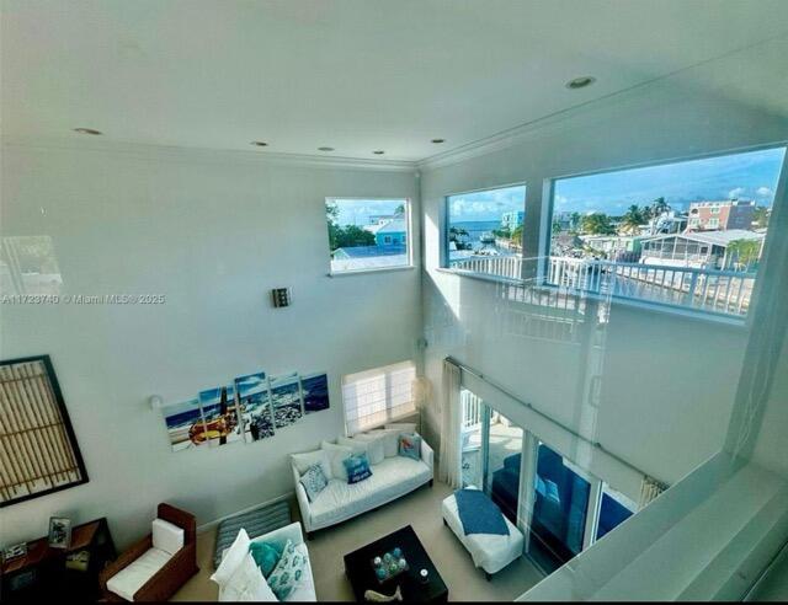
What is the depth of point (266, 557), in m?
1.655
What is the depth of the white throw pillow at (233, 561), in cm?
158.8
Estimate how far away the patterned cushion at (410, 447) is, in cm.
427.0
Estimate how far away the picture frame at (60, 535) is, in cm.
316.2
